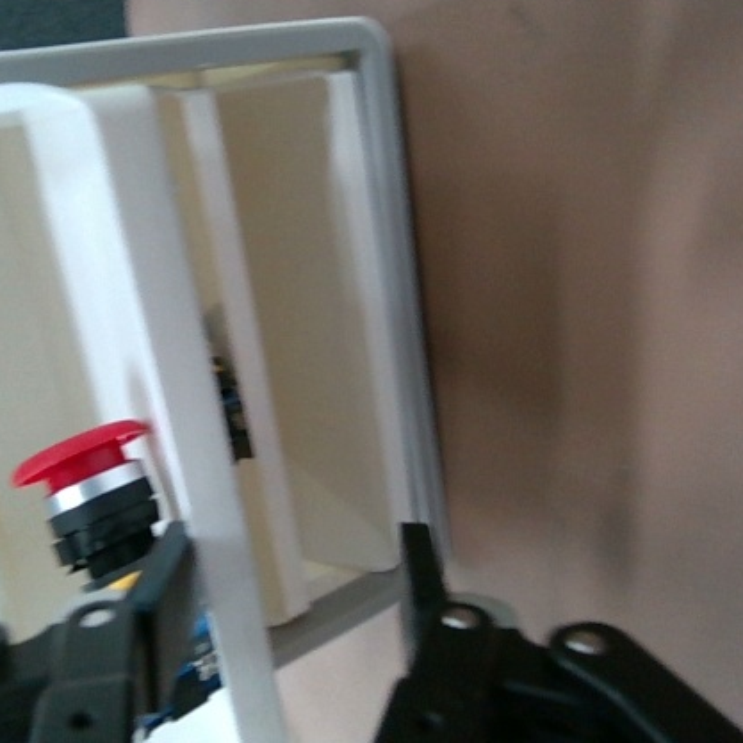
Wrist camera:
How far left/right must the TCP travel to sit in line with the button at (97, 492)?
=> 4.8 cm left
